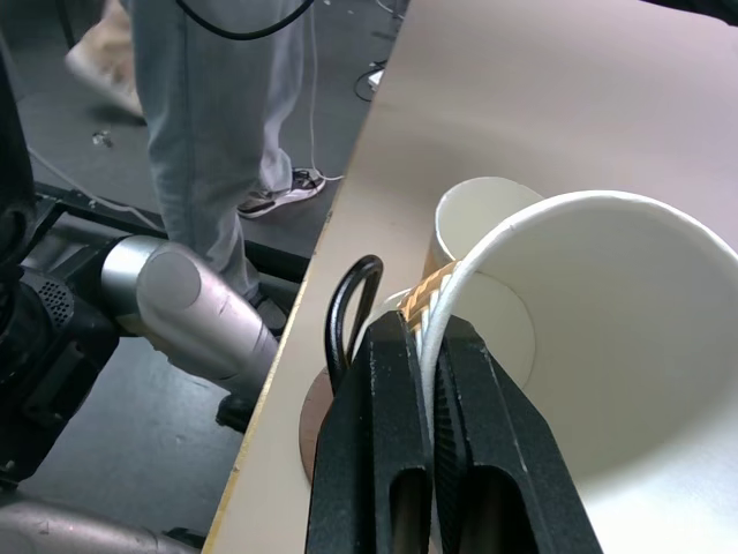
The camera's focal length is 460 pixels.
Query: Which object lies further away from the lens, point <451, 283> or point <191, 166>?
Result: point <191, 166>
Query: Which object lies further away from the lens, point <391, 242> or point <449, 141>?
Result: point <449, 141>
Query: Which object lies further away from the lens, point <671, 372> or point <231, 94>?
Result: point <231, 94>
